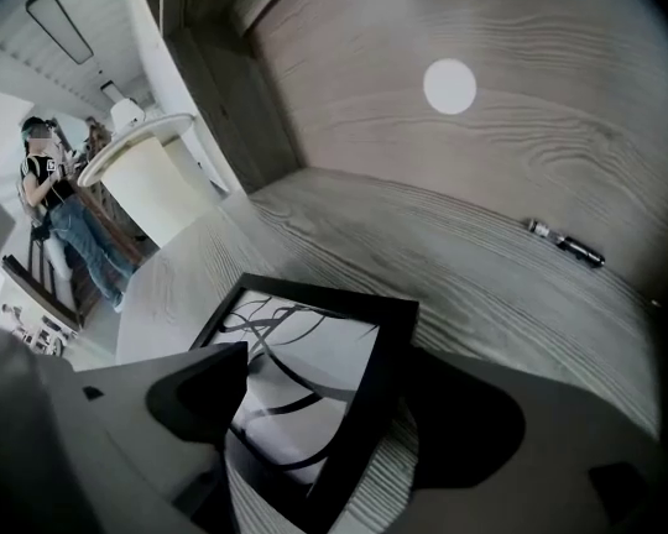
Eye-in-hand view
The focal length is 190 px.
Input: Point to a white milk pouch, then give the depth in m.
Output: This image doesn't seem to have a white milk pouch in it.
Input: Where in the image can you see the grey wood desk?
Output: (490, 282)
